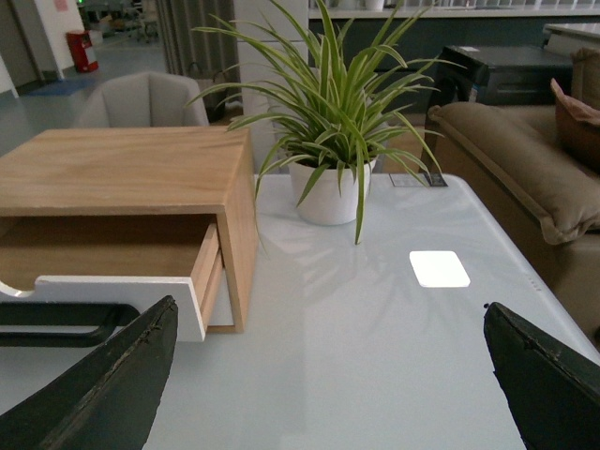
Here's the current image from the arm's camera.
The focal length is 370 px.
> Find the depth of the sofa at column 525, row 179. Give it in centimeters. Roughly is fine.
It's roughly 111cm from the lens.
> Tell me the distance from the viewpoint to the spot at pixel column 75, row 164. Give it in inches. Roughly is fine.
20in.
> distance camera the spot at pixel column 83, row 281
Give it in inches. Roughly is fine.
Approximately 13in.
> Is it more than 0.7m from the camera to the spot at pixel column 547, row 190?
yes
